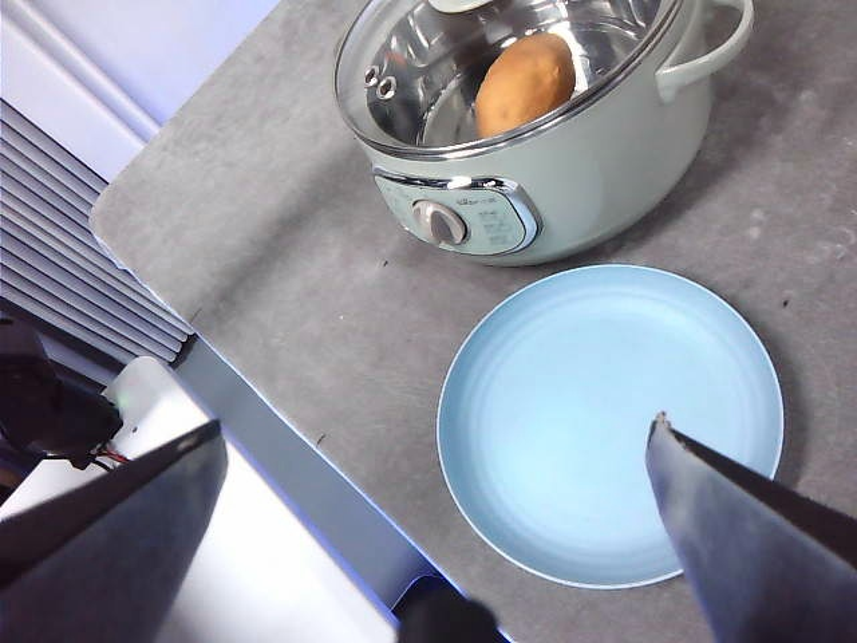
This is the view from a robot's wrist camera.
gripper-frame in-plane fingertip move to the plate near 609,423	11 centimetres right, then 12 centimetres down
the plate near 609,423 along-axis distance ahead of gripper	21 centimetres
